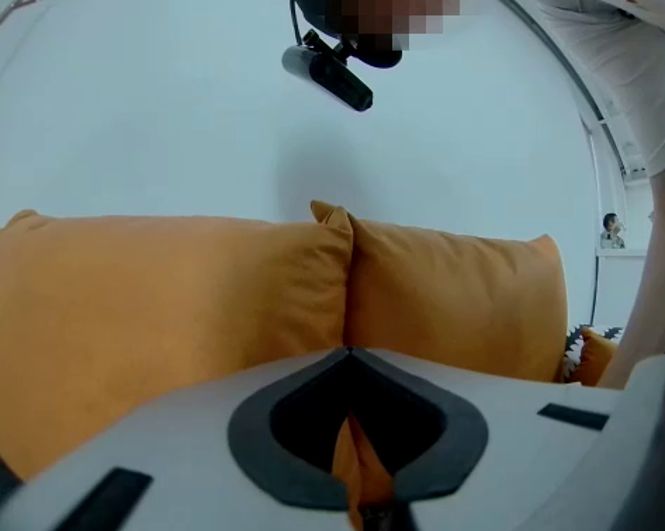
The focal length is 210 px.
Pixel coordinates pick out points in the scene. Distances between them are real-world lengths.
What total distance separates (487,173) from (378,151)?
1.095ft

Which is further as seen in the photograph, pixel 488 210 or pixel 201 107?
pixel 488 210

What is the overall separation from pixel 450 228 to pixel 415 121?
0.860 ft

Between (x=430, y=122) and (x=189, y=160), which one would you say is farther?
(x=430, y=122)

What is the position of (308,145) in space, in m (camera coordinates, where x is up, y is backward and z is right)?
(0.217, -0.348, -0.046)

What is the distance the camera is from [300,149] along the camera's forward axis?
345mm

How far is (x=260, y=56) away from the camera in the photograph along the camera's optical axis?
11.95 inches

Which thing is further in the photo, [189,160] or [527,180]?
[527,180]

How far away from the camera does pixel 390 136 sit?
15.18 inches

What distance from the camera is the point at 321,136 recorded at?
0.352 m

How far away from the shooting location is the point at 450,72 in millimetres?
419

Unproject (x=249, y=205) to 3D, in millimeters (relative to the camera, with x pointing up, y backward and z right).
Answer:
(96, -330, -138)

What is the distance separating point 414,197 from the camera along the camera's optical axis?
40.5cm

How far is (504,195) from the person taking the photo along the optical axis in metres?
0.470

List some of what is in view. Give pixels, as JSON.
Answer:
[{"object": "orange cushions", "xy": [180, 290]}]

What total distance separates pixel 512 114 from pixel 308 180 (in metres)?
0.784

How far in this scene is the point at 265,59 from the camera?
0.307 meters

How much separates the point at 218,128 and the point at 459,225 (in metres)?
0.531
